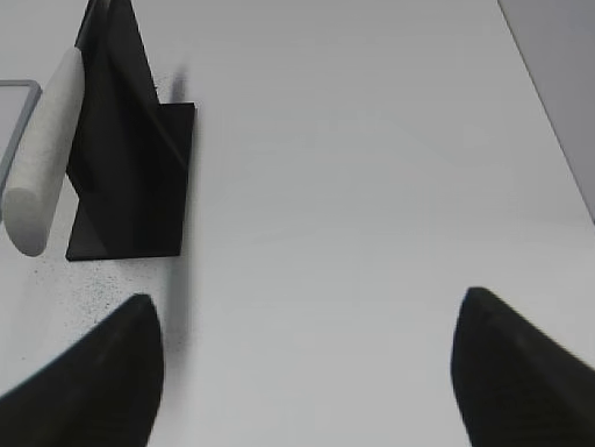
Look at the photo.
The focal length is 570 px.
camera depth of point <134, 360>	10.3 centimetres
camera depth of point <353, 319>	37.3 centimetres
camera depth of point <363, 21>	56.1 centimetres
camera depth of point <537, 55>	50.0 centimetres
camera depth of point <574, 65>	44.0 centimetres
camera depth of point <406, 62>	52.4 centimetres
